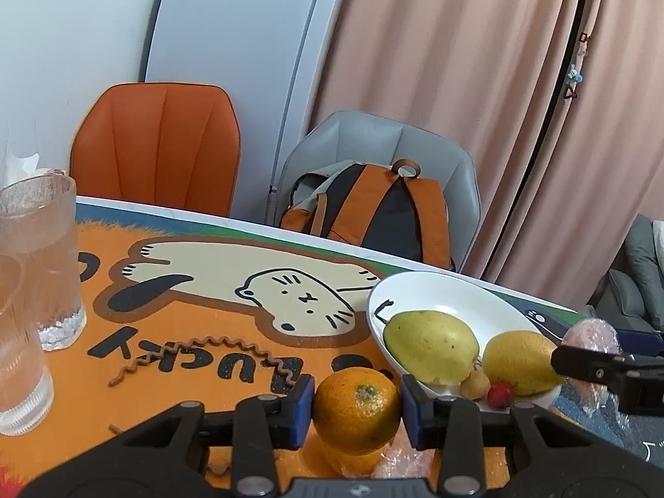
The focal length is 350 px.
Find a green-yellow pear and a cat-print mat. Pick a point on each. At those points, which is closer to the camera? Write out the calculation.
Green-yellow pear: pixel (429, 345), depth: about 26.5 cm
Cat-print mat: pixel (220, 286), depth: about 34.1 cm
Depths: 26.5 < 34.1
Answer: green-yellow pear
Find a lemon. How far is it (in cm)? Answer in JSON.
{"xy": [521, 362], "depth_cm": 28.1}
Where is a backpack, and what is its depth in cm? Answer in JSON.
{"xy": [377, 205], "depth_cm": 71.4}
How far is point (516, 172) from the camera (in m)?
1.410
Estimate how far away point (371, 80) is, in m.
1.251
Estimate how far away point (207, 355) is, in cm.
26.4
